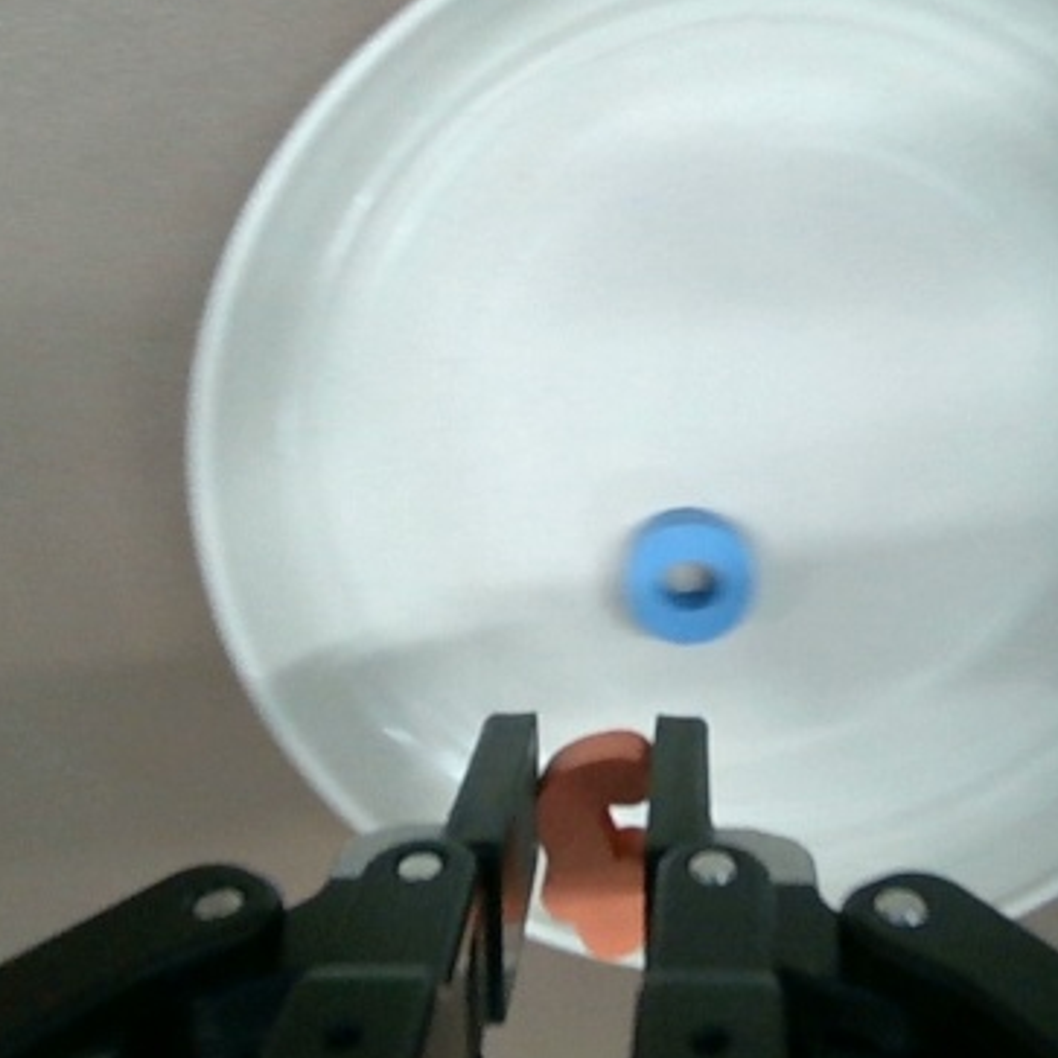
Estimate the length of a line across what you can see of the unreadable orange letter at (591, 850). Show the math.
Physical span ~ 2.8 cm
Edges: (587, 948), (596, 735)
Span in pixels = sqrt((596 - 587)**2 + (948 - 735)**2) = 213 px
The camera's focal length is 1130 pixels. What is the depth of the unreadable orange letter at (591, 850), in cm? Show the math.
Depth = focal length * physical span / span in pixels = 1130 * 2.8 / 213 = 14.9 cm
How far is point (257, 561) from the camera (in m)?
0.194
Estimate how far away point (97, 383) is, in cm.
20.6
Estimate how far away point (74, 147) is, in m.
0.195
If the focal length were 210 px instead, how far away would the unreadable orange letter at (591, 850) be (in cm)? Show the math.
Depth = focal length * physical span / span in pixels = 210 * 2.8 / 213 = 2.8 cm
